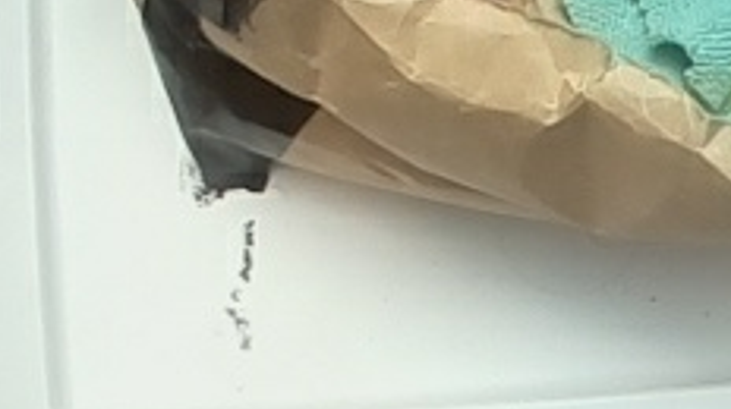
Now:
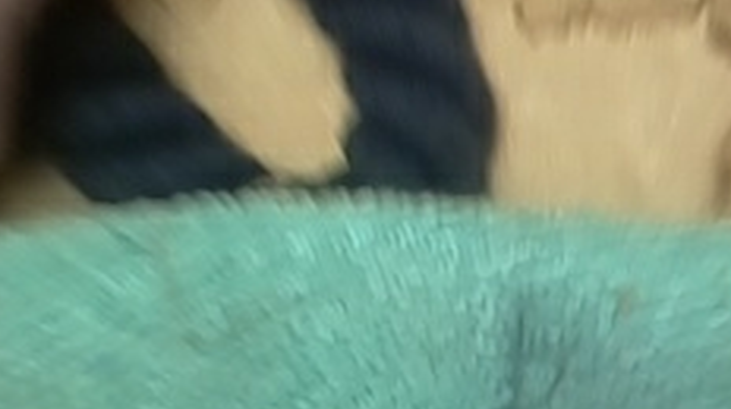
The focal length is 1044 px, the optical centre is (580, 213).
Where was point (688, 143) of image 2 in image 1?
out of view
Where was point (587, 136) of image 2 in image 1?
out of view
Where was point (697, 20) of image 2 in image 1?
out of view
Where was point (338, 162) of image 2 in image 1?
out of view
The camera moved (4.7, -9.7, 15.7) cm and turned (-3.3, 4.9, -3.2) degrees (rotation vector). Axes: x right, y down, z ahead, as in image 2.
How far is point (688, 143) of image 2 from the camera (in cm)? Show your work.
Same point in image 1: out of view, so can't triangulate
Depth by eye ≈ 12.8 cm
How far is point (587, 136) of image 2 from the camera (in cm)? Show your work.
Same point in image 1: out of view, so can't triangulate
Depth by eye ≈ 12.8 cm
